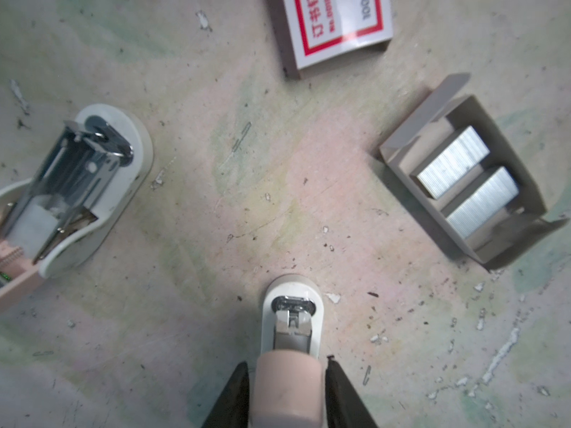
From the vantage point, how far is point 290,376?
0.220 ft

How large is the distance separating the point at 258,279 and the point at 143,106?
0.265 feet

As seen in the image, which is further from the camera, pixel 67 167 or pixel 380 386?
pixel 380 386

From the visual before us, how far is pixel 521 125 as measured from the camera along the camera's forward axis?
9.2 cm

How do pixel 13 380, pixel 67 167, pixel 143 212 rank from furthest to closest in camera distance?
1. pixel 13 380
2. pixel 143 212
3. pixel 67 167

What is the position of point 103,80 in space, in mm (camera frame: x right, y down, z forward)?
(-69, -47, 95)

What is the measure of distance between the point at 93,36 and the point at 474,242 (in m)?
0.164

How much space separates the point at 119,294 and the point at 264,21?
12.7 cm

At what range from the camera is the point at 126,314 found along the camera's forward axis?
0.392ft

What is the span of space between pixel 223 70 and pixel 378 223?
0.271 feet

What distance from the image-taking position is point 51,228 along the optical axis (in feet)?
0.291

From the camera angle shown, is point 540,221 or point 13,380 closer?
point 540,221

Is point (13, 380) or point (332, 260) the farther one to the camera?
point (13, 380)

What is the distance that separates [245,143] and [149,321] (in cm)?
9.6

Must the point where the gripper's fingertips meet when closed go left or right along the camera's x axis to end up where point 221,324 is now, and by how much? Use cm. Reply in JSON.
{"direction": "left", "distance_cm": 3.2}

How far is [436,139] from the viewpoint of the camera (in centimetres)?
9.4

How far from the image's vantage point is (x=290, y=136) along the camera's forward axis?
0.096 m

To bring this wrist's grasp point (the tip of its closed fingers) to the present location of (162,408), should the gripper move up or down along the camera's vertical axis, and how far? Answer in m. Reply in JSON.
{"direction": "down", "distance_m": 0.049}

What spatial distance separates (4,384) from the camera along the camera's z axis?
13.6 centimetres

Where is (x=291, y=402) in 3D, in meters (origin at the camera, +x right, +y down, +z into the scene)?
(0.002, 0.049, 0.063)

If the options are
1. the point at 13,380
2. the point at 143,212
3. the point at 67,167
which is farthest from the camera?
the point at 13,380

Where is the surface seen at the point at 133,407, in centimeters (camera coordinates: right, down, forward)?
(-9.0, 10.8, 13.5)

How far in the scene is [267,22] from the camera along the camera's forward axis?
0.290 feet

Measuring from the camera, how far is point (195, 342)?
0.121 m

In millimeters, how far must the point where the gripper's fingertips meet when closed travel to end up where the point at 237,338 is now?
38

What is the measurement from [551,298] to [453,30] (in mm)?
115

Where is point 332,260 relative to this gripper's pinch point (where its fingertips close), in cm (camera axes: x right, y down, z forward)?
(2.2, -3.8, 1.8)
